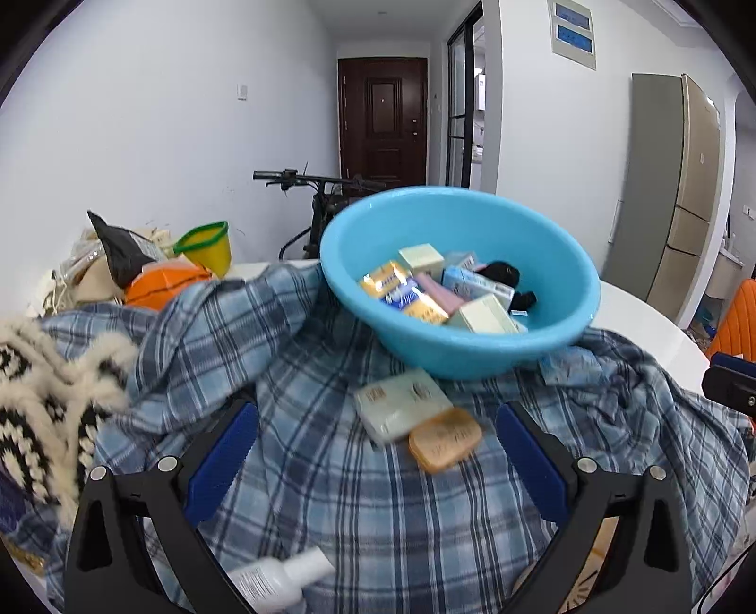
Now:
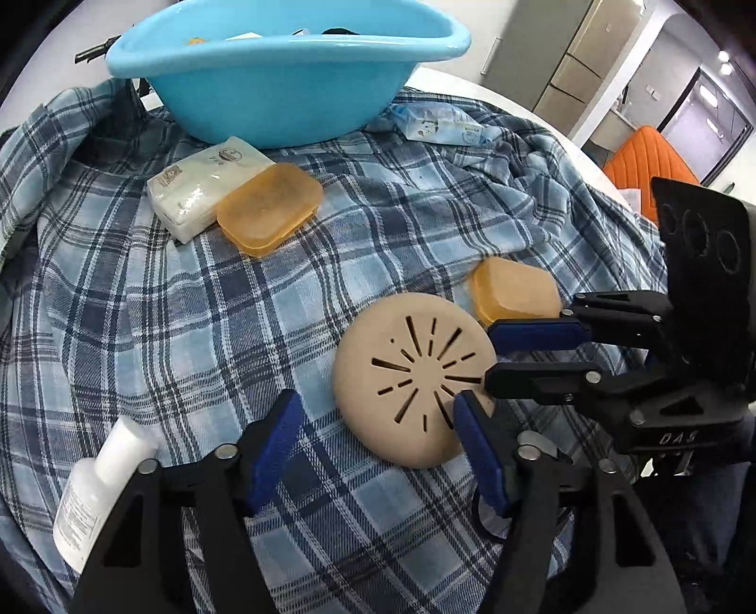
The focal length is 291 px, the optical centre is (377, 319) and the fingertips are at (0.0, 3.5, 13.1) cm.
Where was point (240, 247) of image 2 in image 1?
[420, 464]
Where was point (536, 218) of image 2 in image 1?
[629, 446]
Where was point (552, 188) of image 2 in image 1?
[646, 419]
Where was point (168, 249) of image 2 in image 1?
[365, 446]
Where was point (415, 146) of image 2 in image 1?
[550, 389]
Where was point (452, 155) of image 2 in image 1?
[577, 394]
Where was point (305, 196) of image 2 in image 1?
[470, 440]
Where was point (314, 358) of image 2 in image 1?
[456, 546]
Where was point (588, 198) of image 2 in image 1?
[675, 419]
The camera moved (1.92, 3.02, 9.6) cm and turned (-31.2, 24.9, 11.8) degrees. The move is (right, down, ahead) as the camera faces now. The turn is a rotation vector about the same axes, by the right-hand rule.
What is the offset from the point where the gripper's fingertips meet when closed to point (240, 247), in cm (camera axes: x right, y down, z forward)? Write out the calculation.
Same point in image 1: (420, 464)
Lens distortion: too large to triangulate
Estimated depth ≈ 13.9 cm
Right of the camera ≈ -7.3 cm
Down from the camera ≈ -3.8 cm
Offset = (right, down, depth) - fingertips = (-7.3, -3.8, 13.9) - (0.0, 3.5, 13.1) = (-7.3, -7.3, 0.8) cm
Between the fingers? no
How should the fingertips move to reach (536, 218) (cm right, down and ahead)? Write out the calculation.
Same point in image 1: (629, 446)
Lens distortion: too large to triangulate
Estimated depth ≈ 20.8 cm
Right of the camera ≈ 13.4 cm
Down from the camera ≈ -8.5 cm
Offset = (right, down, depth) - fingertips = (13.4, -8.5, 20.8) - (0.0, 3.5, 13.1) = (13.4, -12.0, 7.7) cm
Between the fingers? no
